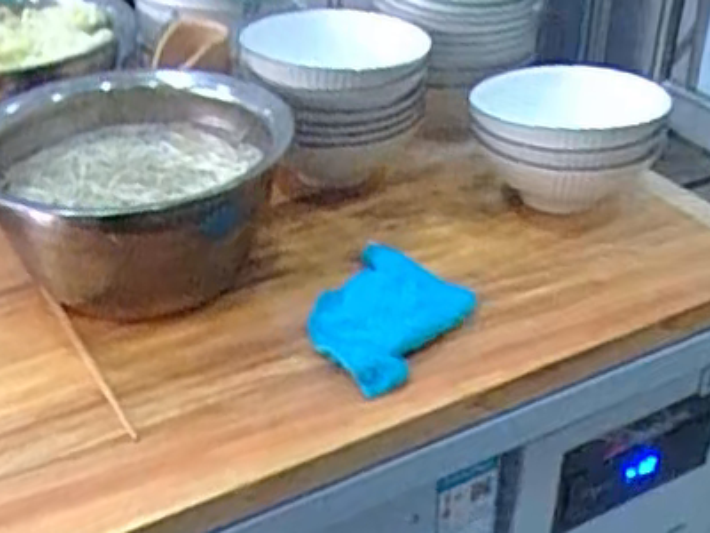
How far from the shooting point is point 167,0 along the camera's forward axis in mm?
1137

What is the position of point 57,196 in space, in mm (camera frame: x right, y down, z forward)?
(-271, -64, 901)

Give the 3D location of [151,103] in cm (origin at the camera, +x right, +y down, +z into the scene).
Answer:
(-20.5, -16.4, 99.8)

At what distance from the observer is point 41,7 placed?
1.221 meters

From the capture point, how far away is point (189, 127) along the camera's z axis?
1008mm

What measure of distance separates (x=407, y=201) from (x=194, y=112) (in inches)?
10.08

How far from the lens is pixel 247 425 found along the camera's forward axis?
0.777 m

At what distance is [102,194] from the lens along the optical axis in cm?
90.4

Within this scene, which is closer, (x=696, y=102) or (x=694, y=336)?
(x=694, y=336)

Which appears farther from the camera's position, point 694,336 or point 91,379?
point 694,336

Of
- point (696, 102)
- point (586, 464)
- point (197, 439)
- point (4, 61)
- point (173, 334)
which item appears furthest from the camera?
point (696, 102)

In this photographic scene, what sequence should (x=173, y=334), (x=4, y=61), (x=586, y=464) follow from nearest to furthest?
(x=173, y=334), (x=586, y=464), (x=4, y=61)

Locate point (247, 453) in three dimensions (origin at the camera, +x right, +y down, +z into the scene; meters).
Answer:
(-0.081, 0.142, 0.750)

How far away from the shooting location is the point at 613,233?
1031 millimetres

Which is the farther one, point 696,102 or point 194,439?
point 696,102

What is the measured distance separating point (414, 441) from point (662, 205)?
442 mm

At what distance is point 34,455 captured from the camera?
30.07 inches

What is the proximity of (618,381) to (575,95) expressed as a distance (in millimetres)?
354

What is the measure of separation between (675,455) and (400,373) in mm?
425

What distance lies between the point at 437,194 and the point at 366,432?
397 mm

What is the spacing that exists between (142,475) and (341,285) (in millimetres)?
274

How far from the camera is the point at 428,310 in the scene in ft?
2.916

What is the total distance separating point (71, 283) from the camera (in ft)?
2.836
